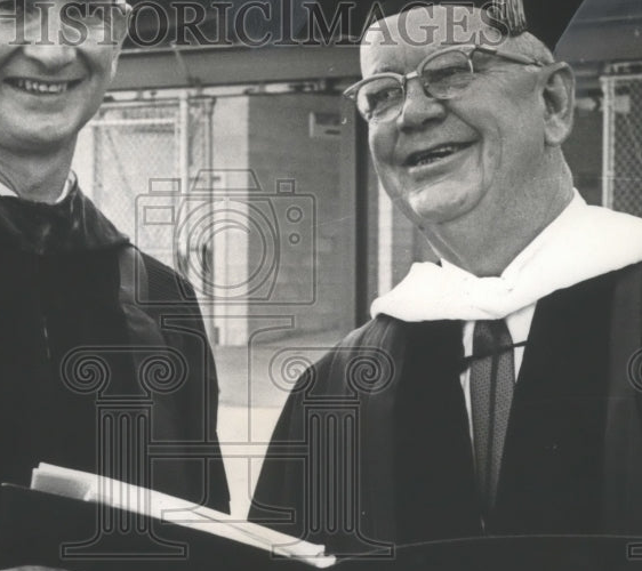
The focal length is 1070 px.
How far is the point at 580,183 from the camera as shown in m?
2.73

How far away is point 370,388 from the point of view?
8.80 ft

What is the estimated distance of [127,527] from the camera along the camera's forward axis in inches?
100

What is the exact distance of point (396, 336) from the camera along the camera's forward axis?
106 inches

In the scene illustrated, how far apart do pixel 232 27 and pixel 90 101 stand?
0.39 meters

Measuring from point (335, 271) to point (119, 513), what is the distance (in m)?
0.80

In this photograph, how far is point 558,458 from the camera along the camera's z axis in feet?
8.74

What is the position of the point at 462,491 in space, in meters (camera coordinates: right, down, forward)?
(0.35, 0.51, 2.66)

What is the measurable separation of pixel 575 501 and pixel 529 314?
1.55ft

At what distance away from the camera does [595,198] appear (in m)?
2.73

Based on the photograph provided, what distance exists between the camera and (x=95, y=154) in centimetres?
262

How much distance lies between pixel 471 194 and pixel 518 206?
125mm

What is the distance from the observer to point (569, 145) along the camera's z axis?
273cm

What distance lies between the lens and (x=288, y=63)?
2683 mm

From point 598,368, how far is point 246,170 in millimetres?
996

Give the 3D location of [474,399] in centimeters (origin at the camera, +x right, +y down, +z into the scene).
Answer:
(38, 28, 269)

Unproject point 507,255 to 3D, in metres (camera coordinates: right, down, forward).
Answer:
(0.46, -0.07, 2.72)

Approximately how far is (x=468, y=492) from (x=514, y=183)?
77 centimetres
